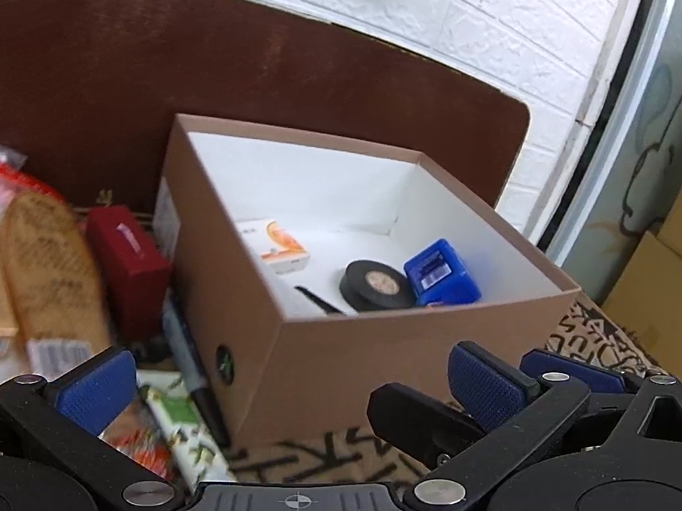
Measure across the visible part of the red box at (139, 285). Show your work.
Real size ≈ 10.2 cm
Edges: (113, 205), (156, 334)
Size in the image = √((156 − 113)² + (334 − 205)²) = 136 px
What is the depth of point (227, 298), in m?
0.30
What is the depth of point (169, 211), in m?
0.42
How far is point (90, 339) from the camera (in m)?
0.27
